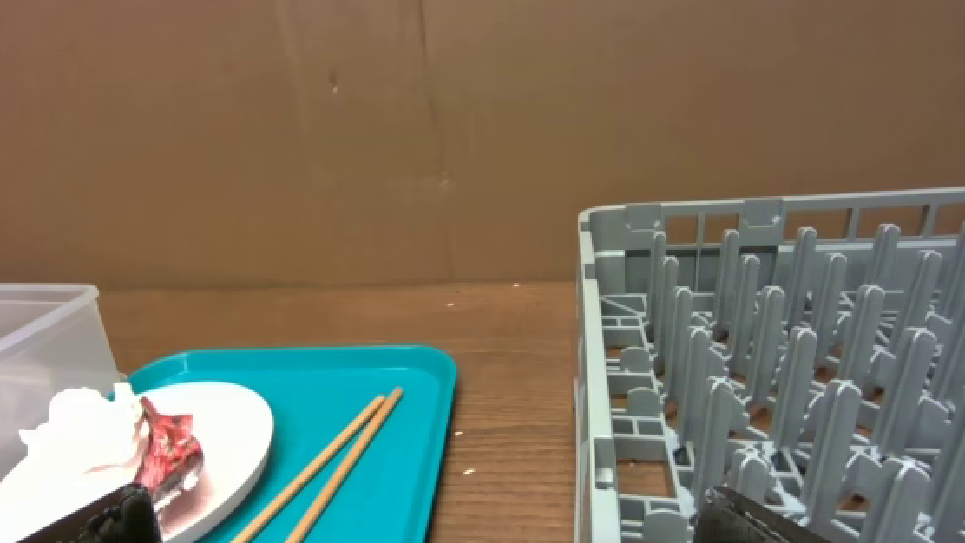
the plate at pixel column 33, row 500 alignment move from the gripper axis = 265 mm left; 203 mm down
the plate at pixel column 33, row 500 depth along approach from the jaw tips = 216 mm
